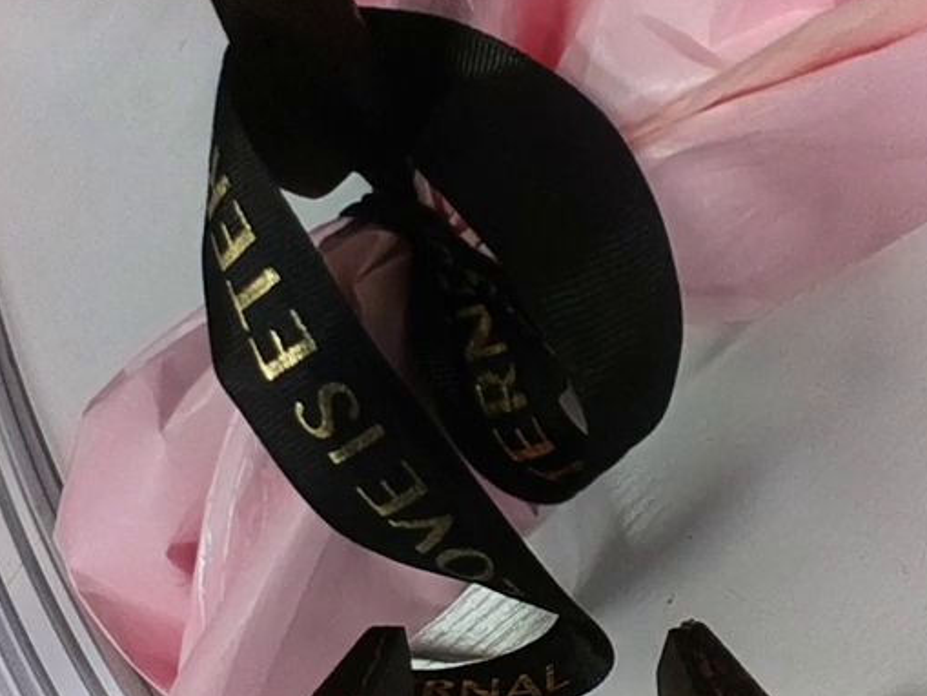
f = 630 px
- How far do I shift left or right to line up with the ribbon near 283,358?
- Left 37 mm.
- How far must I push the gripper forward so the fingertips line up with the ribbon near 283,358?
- 11 mm.
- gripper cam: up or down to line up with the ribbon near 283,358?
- Up.
